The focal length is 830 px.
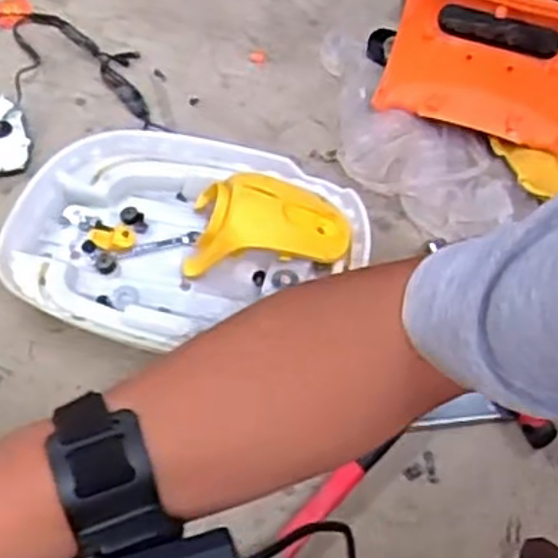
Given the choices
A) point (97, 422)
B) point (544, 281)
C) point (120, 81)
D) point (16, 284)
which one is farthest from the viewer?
point (120, 81)

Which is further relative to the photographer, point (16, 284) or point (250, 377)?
point (16, 284)

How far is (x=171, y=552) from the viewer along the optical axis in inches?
13.10

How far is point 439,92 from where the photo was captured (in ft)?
3.279

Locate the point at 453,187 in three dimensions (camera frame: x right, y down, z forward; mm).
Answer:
(205, -107, 946)

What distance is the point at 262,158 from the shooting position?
92.0cm

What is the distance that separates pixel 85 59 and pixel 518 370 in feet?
2.962

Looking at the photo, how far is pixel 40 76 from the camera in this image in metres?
1.059

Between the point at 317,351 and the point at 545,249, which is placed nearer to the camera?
the point at 545,249

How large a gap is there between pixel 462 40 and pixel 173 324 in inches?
19.75

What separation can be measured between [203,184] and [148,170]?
0.062 m

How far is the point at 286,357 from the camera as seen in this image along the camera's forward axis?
1.129ft

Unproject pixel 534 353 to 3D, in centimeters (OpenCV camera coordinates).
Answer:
(9.6, 2.8, 30.6)

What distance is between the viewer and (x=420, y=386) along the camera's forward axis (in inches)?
14.15

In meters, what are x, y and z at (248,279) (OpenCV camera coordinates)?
(-0.030, 0.000, 0.848)

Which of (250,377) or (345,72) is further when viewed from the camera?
(345,72)

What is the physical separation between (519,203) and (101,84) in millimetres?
542

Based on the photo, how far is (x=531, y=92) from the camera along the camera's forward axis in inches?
38.25

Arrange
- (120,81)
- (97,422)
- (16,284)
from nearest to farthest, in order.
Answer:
(97,422), (16,284), (120,81)

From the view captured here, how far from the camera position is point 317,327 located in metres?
0.346

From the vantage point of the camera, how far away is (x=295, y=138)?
1031mm

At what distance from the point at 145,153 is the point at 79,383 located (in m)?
0.275

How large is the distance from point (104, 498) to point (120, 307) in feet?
1.668
